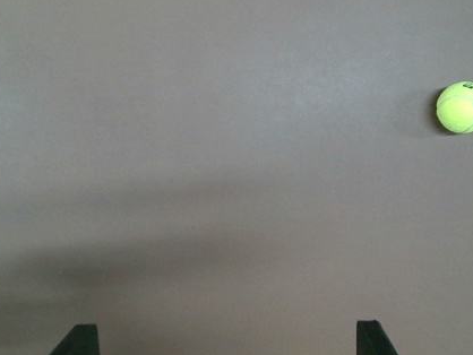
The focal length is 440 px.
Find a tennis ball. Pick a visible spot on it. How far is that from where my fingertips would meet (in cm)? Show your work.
Where the fingertips would meet: at (228, 328), depth ~ 16.4 cm
Tennis ball: at (464, 105), depth ~ 55.1 cm
Ahead = object depth - fingertip depth = 55.1 - 16.4 = 38.7 cm
Right of the fingertips ~ 27.3 cm
Down from the fingertips ~ -14.0 cm
Distance = sqrt(ahead**2 + right**2 + down**2) = sqrt(38.7**2 + 27.3**2 + (-14.0)**2) = 49.4 cm
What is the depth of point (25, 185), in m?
0.615
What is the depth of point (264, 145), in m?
0.610
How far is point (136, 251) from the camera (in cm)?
62.6
